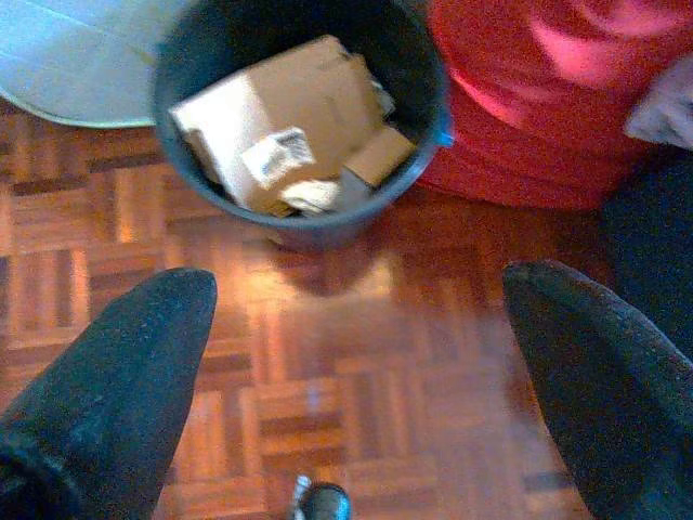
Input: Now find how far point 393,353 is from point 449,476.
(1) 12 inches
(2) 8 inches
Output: 2
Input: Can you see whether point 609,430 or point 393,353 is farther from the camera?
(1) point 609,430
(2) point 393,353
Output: 2
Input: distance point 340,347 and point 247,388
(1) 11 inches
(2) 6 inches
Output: 2
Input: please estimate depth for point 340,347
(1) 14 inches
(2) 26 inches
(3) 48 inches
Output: 2
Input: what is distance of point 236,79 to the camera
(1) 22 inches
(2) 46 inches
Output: 1
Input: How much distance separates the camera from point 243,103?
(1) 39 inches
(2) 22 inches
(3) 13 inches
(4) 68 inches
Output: 2
